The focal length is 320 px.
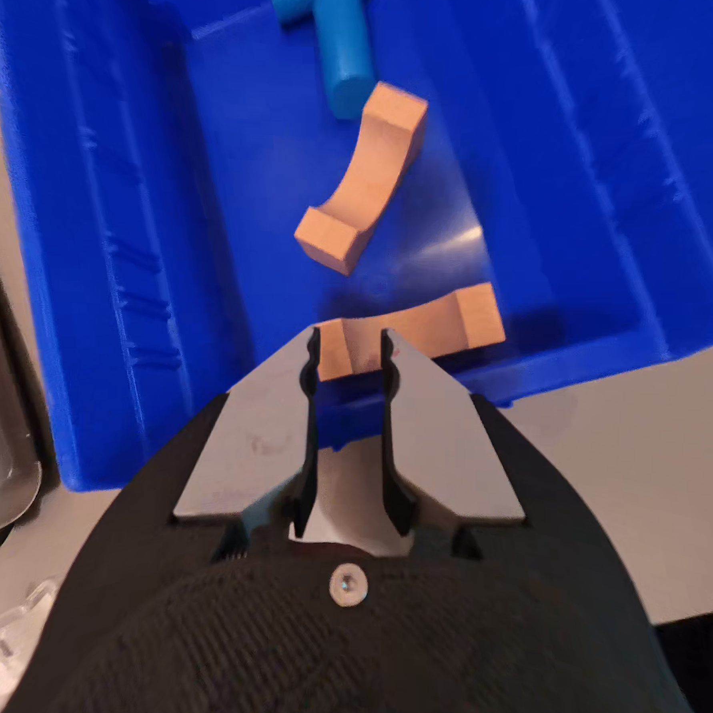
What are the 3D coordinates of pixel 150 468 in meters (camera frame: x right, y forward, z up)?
(-0.046, 0.071, -0.025)

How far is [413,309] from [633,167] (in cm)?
9.9

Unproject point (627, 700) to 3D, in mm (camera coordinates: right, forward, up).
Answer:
(33, 40, -42)

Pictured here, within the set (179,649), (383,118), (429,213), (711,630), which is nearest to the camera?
(179,649)

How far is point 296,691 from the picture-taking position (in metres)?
0.040

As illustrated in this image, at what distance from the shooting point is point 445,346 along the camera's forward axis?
165 millimetres

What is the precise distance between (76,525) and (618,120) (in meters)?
0.346

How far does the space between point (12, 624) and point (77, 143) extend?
28.4 cm

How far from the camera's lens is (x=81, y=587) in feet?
0.169

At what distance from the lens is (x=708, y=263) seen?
105 mm

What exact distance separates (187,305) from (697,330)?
0.211m

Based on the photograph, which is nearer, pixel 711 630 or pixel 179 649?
pixel 179 649

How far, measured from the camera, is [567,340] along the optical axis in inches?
6.84

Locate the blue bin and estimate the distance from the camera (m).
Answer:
(113, 225), 0.133 m

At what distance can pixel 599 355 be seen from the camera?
12.9 cm

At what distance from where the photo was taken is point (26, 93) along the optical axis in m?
0.113

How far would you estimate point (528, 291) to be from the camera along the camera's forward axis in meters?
0.180

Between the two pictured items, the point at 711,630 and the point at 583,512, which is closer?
the point at 583,512
